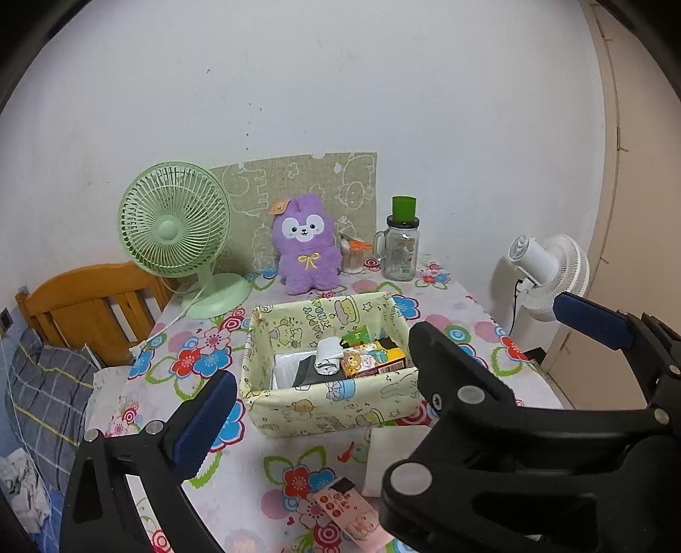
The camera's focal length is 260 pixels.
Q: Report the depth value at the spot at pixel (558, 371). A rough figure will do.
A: 104cm
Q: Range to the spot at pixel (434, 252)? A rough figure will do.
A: 73cm
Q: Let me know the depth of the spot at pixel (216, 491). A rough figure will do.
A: 21cm
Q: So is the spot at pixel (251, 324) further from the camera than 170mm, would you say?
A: yep
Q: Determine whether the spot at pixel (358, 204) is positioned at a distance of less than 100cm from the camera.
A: yep
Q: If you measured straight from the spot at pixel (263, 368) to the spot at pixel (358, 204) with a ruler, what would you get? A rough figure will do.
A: 47cm
